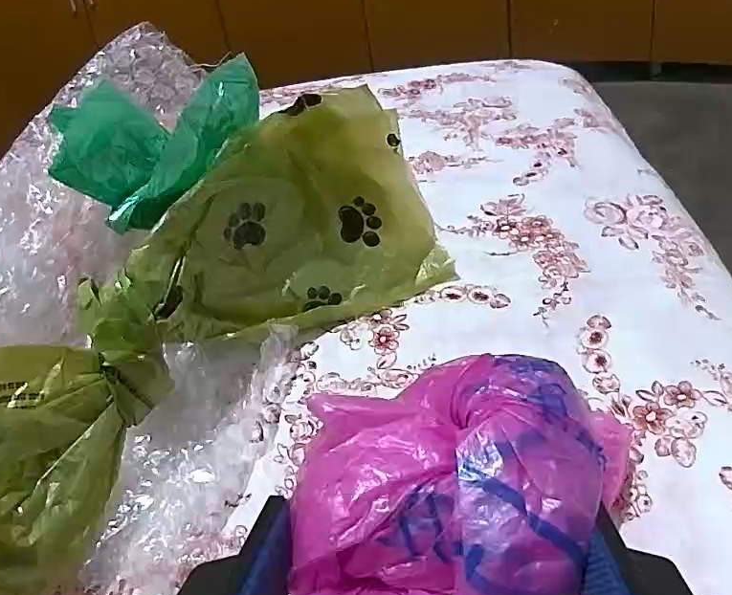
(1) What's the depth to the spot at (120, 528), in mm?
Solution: It's 153mm away.
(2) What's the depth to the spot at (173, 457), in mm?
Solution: It's 170mm away.
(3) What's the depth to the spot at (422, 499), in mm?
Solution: It's 100mm away.
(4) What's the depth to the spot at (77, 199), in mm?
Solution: It's 169mm away.
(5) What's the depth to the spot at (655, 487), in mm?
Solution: It's 133mm away.
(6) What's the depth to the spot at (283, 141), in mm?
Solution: It's 184mm away.
